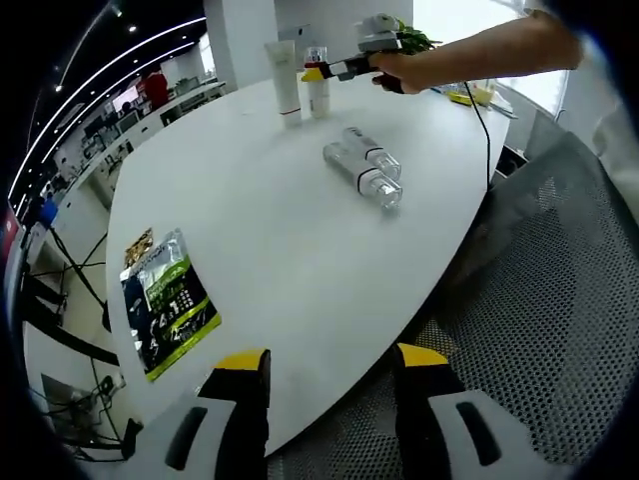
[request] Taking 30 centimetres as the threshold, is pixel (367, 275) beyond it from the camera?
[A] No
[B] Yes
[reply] [A] No
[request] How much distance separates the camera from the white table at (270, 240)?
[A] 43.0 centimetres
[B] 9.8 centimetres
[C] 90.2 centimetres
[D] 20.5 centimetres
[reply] [D] 20.5 centimetres
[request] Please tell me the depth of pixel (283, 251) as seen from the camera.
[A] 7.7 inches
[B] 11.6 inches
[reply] [A] 7.7 inches
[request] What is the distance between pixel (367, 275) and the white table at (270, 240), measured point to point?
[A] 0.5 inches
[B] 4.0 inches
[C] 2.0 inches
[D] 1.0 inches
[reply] [B] 4.0 inches
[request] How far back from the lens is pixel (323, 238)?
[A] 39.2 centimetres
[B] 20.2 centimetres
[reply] [B] 20.2 centimetres
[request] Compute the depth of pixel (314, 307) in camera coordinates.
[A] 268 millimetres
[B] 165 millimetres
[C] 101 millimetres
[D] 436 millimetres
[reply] [B] 165 millimetres
